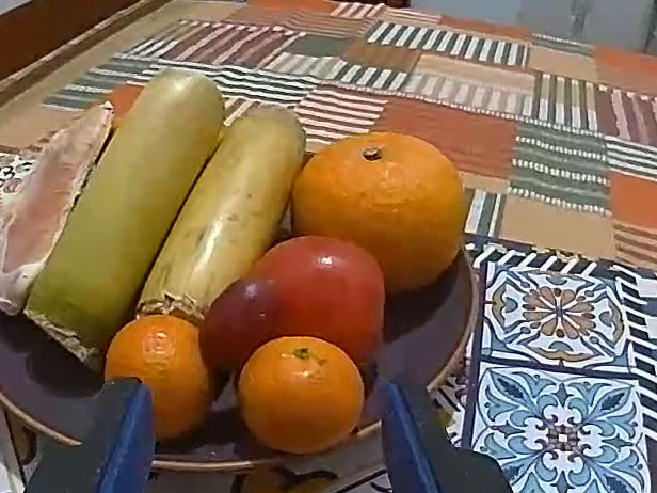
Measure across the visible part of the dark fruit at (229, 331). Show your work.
Actual span ≈ 2.9 cm
Endpoints: (203, 356), (276, 288)
Apparent span = √((276 − 203)² + (356 − 288)²) = 100 px
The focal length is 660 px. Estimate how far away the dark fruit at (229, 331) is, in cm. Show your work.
Depth = focal length × actual span ÷ apparent span = 660 × 2.9 ÷ 100 = 19.1 cm
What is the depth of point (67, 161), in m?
0.265
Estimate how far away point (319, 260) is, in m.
0.200
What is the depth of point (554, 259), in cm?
28.7
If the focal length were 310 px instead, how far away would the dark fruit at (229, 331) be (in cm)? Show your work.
Depth = focal length × actual span ÷ apparent span = 310 × 2.9 ÷ 100 = 9.0 cm
